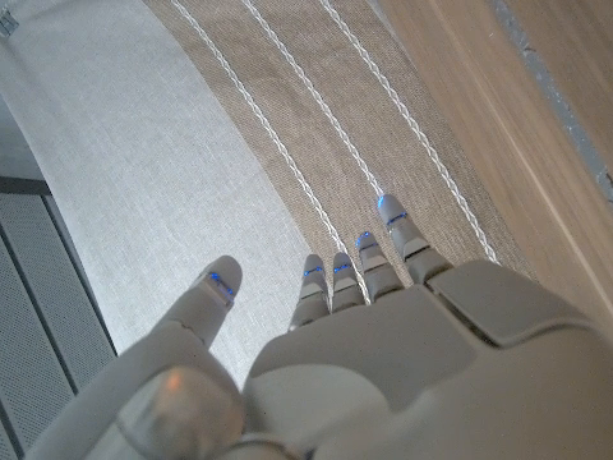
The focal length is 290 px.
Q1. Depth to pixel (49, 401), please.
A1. 100.1 centimeters, roughly.

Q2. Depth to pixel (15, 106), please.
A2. 76.0 centimeters, roughly.

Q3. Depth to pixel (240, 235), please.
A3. 55.6 centimeters, roughly.

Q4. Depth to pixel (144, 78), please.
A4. 64.2 centimeters, roughly.

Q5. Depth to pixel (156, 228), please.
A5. 62.2 centimeters, roughly.

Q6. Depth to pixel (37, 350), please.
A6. 105.8 centimeters, roughly.

